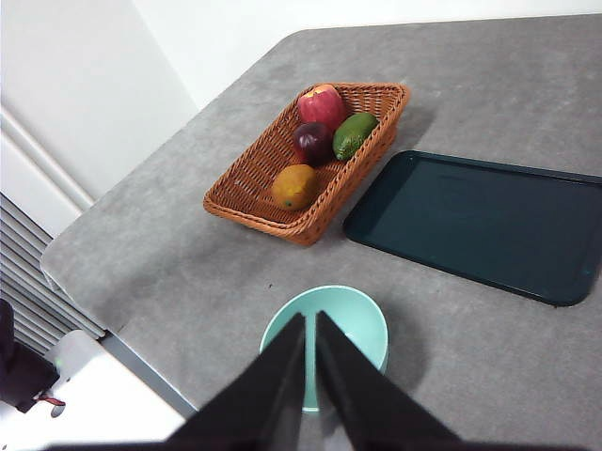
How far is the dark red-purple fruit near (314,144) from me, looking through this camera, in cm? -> 58.9 cm from the camera.
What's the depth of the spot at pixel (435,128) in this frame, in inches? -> The camera is 23.9 in from the spot at pixel (435,128).
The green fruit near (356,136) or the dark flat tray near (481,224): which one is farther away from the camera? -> The green fruit lies farther out.
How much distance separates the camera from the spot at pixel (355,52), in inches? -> Somewhere near 33.7 in.
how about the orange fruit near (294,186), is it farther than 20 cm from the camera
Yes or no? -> yes
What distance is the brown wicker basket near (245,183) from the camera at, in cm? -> About 61.9 cm from the camera.
